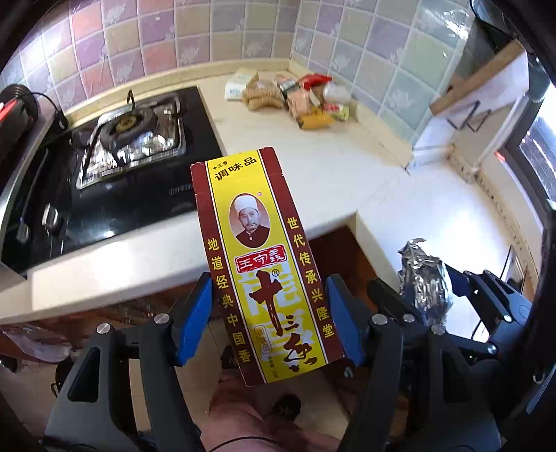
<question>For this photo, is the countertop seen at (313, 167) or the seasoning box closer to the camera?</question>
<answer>The seasoning box</answer>
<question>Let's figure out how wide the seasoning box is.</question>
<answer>2.2 in</answer>
